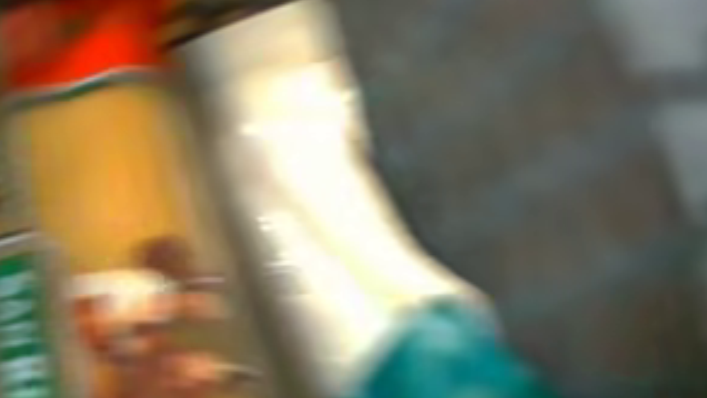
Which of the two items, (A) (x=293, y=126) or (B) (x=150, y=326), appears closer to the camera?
(B) (x=150, y=326)

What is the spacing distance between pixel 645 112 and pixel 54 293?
0.546 ft

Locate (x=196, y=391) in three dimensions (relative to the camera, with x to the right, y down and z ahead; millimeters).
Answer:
(-40, 49, 195)

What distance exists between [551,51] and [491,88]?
0.029 m

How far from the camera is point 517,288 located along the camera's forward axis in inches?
10.78

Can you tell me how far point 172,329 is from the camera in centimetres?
20.4

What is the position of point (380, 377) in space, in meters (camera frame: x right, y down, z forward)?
(0.009, 0.059, 0.257)

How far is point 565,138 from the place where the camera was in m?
0.244

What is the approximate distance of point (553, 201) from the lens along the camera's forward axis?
9.98 inches

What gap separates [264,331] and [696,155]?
5.74 inches

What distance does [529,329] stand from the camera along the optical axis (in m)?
0.270

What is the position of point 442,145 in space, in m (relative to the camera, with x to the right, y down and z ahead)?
(0.032, -0.019, 0.290)

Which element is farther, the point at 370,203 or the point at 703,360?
the point at 370,203

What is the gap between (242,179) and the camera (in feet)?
0.955

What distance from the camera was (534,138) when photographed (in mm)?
255

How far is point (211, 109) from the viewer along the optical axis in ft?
0.989

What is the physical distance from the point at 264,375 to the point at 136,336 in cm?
3.8

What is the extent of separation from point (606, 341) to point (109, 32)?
0.189 metres

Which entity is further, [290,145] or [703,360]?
[290,145]

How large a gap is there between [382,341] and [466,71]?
0.096 meters

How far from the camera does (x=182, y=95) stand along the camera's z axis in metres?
0.297
